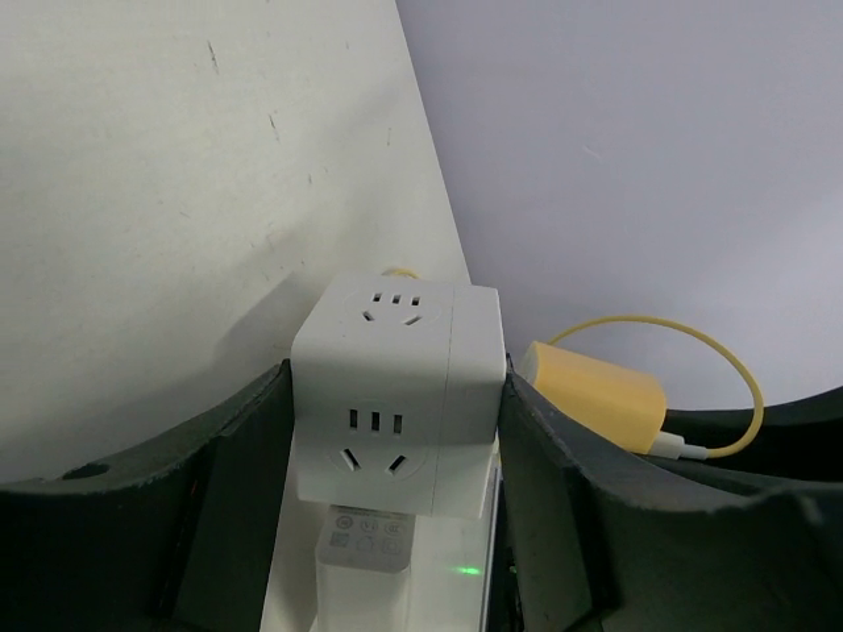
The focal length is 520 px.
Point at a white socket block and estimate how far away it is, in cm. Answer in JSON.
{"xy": [399, 358], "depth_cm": 13.9}
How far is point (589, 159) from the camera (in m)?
0.52
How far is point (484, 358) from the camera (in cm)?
14.1
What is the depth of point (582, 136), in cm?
50.7
